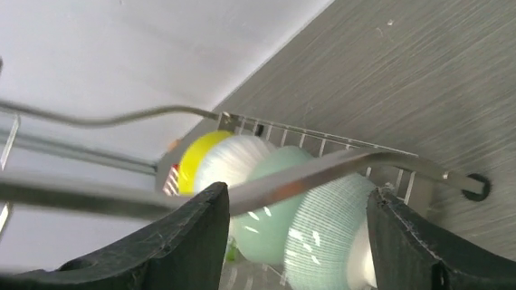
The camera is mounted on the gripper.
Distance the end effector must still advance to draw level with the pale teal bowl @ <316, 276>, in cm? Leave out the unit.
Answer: 3.6
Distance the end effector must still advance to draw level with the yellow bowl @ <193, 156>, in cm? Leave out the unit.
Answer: 20.2
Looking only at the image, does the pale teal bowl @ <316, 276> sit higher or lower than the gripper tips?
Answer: lower
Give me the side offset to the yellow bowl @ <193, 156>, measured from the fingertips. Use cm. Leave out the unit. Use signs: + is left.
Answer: +12.6
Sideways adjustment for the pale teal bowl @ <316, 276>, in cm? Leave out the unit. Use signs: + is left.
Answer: -1.2
